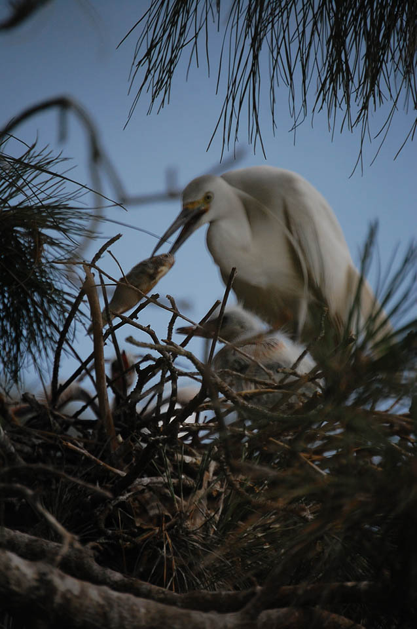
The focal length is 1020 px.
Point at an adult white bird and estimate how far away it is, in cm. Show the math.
Location: (277, 248)
Opposite edges: (194, 179), (387, 331)
Size in pixels = √((387 − 194)² + (331 − 179)²) = 246 px
Actual size ≈ 35.7 cm
Distance = focal length × actual size ÷ size in pixels = 1020 × 35.7 ÷ 246 = 148.0 cm
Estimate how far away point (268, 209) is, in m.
1.505
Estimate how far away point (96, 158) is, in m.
1.157
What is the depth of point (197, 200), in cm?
142.2
